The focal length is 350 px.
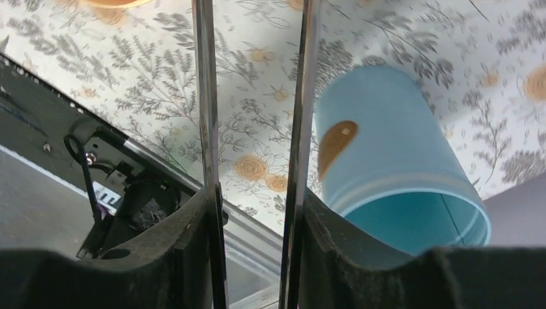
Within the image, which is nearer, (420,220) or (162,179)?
(420,220)

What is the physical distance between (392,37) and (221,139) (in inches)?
7.86

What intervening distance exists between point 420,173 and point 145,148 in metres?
0.301

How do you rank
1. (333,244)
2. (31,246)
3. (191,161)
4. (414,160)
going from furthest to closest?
(31,246)
(191,161)
(414,160)
(333,244)

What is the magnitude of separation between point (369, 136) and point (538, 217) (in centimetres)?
28.3

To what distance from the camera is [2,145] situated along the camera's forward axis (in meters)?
0.403

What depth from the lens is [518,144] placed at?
376 mm

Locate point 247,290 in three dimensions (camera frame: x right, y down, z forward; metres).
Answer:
(-0.043, 0.227, 0.590)

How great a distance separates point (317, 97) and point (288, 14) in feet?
0.288

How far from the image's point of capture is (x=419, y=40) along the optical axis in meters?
0.307

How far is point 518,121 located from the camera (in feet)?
1.171

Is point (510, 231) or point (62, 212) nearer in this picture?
point (510, 231)

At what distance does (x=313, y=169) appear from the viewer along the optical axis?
411 mm

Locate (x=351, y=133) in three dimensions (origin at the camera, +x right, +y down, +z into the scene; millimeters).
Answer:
(59, -16, 265)

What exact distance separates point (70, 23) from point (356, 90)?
0.869ft

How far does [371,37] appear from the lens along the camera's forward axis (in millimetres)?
308

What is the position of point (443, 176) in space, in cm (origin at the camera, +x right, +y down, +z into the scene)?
(10.3, 1.3, 21.7)

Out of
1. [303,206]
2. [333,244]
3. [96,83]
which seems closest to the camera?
[333,244]

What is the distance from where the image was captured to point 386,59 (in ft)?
1.051

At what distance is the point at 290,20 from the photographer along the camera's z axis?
0.985ft

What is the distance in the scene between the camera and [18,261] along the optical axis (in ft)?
0.107

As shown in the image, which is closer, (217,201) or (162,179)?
(217,201)

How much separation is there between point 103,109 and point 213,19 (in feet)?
0.532
